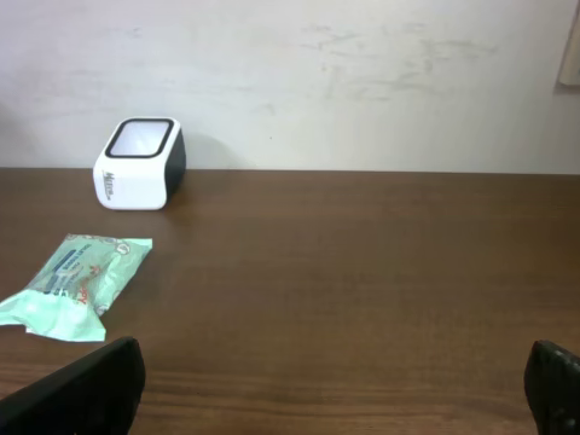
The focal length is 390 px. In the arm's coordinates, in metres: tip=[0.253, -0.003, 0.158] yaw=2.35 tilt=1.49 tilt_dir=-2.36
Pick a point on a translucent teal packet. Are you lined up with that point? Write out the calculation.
Translucent teal packet: at (74, 289)
Where the gripper would land if it went straight down: below the picture
Offset right in the picture ~ -0.207 m
Offset up in the picture ~ 0.176 m
Picture right, in the arm's axes = (cos(yaw), sin(yaw)) = (cos(2.35), sin(2.35)) = (-0.703, 0.711)
Picture up, in the arm's axes = (-sin(yaw), cos(yaw)) = (-0.711, -0.703)
Move = offset right * picture right + offset up * picture up = -0.207 * (-0.703, 0.711) + 0.176 * (-0.711, -0.703) = (0.020, -0.271) m
Target = tip + move = (0.253, -0.003) + (0.020, -0.271) = (0.273, -0.274) m
Length of the move = sqrt(0.020**2 + (-0.271)**2) = 0.272 m
Lined up (within 0.02 m)? 0.272 >= 0.02, so no
